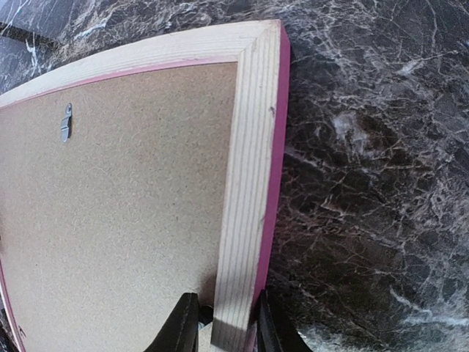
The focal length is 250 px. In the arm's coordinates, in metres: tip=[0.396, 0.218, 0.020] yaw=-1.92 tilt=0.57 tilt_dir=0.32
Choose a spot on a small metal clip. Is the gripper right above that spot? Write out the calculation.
Small metal clip: at (66, 126)
Where the gripper would land: (228, 303)
Offset right in the picture ≈ -0.115 m
Offset up in the picture ≈ 0.085 m
Picture right, in the arm's axes = (cos(yaw), sin(yaw)) = (cos(-1.92), sin(-1.92)) = (-0.342, -0.940)
Picture up, in the arm's axes = (-sin(yaw), cos(yaw)) = (0.940, -0.342)
Move = offset right × picture right + offset up × picture up = -0.115 × (-0.342, -0.940) + 0.085 × (0.940, -0.342) = (0.119, 0.079) m
New position = tip + move = (0.396, 0.218) + (0.119, 0.079) = (0.515, 0.297) m
Length of the move = √(0.119² + 0.079²) = 0.143 m
Lined up (within 0.02 m)? 0.143 ≥ 0.02, so no
